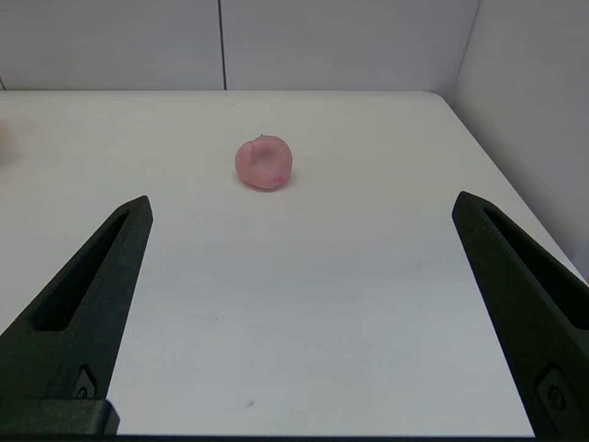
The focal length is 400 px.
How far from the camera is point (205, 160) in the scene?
507mm

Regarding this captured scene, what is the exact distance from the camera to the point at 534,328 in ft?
0.286

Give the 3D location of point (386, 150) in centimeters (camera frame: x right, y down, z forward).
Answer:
(12.2, -9.4, 54.3)

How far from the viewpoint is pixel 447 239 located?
15.94 inches

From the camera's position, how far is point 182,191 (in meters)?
0.452

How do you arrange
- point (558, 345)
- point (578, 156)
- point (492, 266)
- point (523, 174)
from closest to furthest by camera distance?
point (558, 345) → point (492, 266) → point (578, 156) → point (523, 174)

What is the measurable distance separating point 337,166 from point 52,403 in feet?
1.537

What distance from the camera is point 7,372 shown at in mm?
62

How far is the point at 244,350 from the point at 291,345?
0.116ft

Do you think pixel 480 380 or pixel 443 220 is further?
pixel 443 220

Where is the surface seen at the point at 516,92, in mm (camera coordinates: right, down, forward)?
(283, -165, 529)

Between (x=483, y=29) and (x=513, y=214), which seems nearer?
(x=513, y=214)

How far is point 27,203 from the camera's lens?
0.424 meters

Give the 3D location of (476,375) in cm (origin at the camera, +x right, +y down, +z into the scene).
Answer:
(12.9, 11.0, 29.0)

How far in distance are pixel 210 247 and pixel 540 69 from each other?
0.429 m

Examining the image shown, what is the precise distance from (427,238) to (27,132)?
1.857ft

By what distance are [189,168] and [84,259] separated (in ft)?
1.378

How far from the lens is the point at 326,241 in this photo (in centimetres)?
39.5

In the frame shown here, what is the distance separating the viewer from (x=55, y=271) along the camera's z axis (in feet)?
1.127

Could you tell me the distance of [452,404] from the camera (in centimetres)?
27.1

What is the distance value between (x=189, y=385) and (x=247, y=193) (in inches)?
9.29

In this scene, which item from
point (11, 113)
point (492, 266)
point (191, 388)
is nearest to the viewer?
point (492, 266)

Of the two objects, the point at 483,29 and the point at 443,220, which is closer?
the point at 443,220
